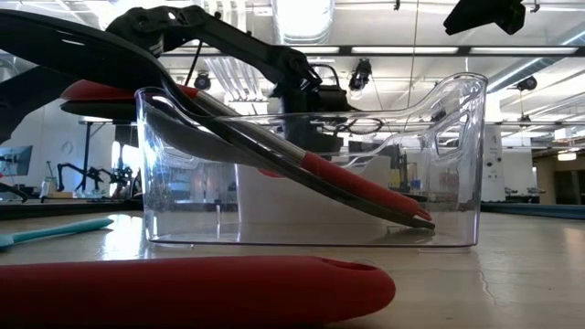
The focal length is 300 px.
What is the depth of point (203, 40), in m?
0.520
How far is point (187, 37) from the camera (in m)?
0.517
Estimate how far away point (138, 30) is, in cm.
43.7
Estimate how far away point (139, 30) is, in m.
0.438
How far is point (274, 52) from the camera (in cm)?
53.3
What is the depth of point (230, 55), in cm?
54.3
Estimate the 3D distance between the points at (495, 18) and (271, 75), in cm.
35.9
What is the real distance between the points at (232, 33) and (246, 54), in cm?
4.1
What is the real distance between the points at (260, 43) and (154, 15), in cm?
17.3
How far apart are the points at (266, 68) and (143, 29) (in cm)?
20.3
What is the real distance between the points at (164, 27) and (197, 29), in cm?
5.9
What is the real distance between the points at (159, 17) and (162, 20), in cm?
0.5
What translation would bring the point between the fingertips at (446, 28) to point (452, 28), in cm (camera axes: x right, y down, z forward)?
0.9, -0.1, 0.3
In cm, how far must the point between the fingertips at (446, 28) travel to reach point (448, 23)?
1.3
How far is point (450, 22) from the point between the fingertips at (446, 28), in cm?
1.4
